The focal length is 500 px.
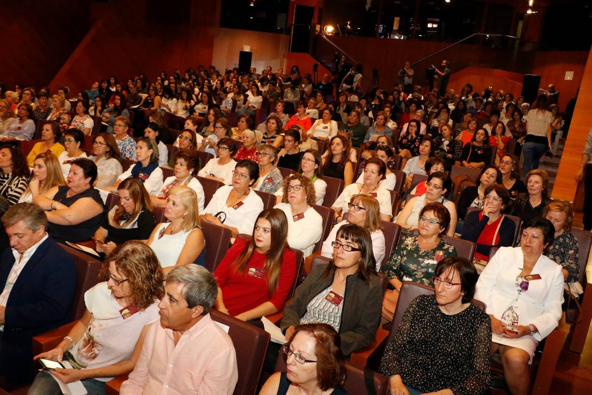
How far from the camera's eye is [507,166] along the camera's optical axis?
16.5 feet

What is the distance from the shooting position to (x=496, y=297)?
10.0ft

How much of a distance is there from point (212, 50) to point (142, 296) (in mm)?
14951

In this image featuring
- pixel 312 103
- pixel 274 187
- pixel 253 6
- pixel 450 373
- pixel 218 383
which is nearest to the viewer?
pixel 218 383

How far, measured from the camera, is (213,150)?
6.56 m

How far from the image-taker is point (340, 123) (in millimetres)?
8375

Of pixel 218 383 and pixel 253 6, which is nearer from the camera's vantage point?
pixel 218 383

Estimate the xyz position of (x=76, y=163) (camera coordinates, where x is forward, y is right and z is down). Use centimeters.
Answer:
(364, -160, -25)

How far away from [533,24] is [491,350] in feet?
47.5

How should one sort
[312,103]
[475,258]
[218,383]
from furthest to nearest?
[312,103] > [475,258] > [218,383]

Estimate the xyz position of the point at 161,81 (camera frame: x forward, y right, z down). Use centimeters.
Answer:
(1258, -339, -292)

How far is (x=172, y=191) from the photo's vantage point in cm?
314

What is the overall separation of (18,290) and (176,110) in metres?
7.85

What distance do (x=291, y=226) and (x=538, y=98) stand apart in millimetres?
5582

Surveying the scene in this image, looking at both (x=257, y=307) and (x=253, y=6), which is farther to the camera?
(x=253, y=6)

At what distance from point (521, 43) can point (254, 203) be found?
1233 centimetres

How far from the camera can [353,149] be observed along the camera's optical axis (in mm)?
5996

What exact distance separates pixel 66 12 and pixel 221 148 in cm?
982

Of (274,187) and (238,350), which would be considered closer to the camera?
(238,350)

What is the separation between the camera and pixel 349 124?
7.88 metres

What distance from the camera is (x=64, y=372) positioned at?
216cm

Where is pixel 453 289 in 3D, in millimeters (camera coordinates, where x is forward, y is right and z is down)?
(2363, 745, 433)

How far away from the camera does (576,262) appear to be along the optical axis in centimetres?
356
